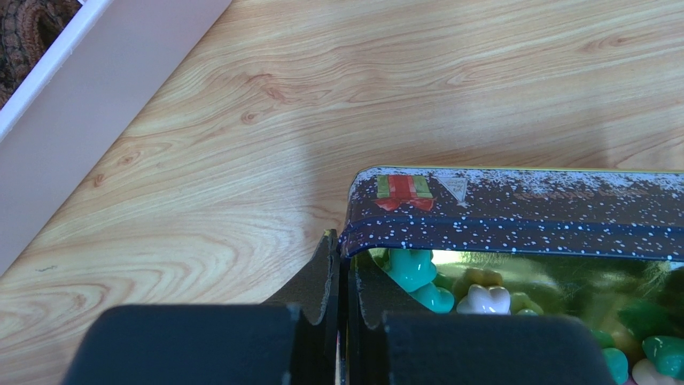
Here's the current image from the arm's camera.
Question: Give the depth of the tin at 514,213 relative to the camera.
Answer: Somewhere near 10.1 centimetres.

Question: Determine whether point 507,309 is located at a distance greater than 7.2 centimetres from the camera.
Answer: Yep

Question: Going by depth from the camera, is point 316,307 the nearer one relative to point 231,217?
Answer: Yep

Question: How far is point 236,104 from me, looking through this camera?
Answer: Approximately 19.2 centimetres.

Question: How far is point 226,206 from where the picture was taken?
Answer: Somewhere near 20.2 centimetres.

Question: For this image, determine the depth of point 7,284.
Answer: 21.2 centimetres or so.

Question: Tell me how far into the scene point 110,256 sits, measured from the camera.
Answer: The depth is 20.8 centimetres.

